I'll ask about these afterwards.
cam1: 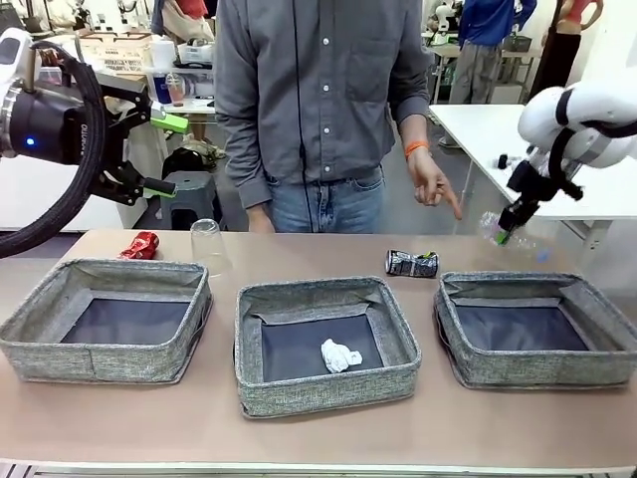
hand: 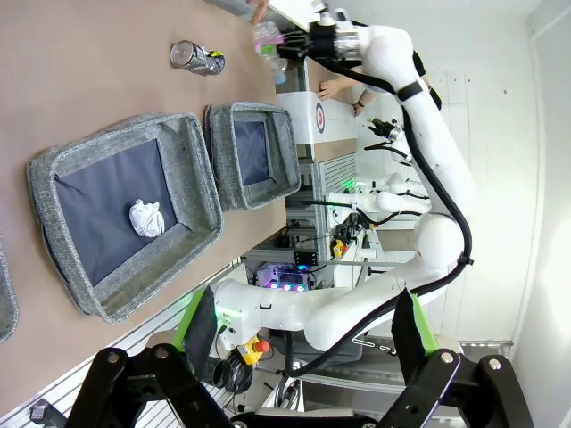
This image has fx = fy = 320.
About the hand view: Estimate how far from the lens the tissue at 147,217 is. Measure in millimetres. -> 522
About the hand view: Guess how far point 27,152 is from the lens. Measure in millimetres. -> 344
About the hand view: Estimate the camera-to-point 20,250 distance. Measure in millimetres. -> 322
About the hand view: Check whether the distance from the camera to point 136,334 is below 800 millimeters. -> yes
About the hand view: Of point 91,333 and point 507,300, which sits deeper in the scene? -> point 507,300
